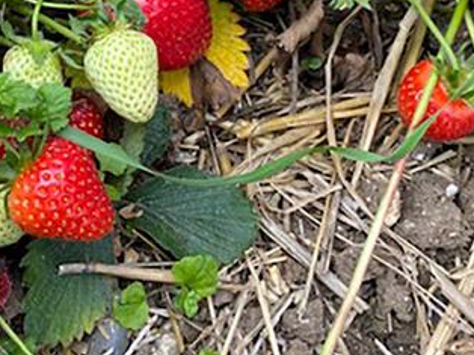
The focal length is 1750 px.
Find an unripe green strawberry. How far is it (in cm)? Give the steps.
Pixel: (126, 73)
Opposite edges: (110, 30), (142, 123)
Apparent span = √((142 - 110)² + (123 - 30)²) = 98 px
Physical span ≈ 3.3 cm
Depth = focal length × physical span / apparent span = 1750 × 3.3 / 98 = 58.9 cm
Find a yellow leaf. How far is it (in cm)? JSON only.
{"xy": [228, 43], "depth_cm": 67.5}
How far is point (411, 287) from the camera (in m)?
0.641
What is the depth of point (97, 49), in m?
0.586
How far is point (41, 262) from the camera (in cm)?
61.6
